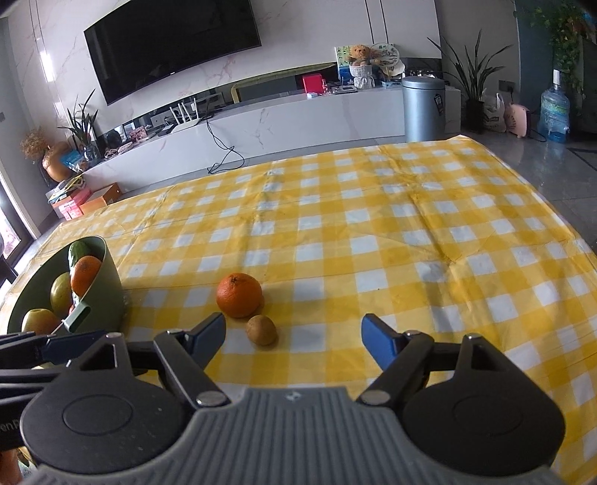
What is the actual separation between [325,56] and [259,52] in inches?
16.63

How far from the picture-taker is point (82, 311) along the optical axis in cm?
19.6

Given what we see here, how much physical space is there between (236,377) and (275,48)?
72.65 inches

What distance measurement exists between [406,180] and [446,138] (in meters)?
1.343

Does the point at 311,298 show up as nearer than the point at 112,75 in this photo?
Yes

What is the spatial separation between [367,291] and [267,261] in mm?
122

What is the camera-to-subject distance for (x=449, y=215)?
12.49 inches

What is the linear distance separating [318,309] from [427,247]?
13.9cm

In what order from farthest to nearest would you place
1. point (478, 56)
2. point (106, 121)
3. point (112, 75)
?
point (106, 121) → point (112, 75) → point (478, 56)

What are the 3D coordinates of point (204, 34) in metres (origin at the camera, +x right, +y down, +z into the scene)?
(-0.554, -1.336, 1.276)

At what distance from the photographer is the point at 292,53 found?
4.778 feet

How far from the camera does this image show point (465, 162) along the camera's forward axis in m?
0.407

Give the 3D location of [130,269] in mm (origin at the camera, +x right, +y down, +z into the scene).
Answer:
(-246, 27, 368)

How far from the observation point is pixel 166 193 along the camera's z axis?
545 millimetres

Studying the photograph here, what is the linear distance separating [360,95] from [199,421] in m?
1.716

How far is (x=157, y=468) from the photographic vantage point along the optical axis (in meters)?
0.032

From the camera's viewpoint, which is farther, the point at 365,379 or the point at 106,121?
the point at 106,121

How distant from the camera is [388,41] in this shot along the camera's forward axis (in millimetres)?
1360

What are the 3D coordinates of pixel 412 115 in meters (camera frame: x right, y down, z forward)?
(0.645, -0.742, 1.296)

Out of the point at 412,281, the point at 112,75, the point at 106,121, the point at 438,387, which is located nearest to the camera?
the point at 438,387

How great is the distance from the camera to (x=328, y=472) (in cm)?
3.5

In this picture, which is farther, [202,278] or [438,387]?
[202,278]

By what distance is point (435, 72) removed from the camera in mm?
1457
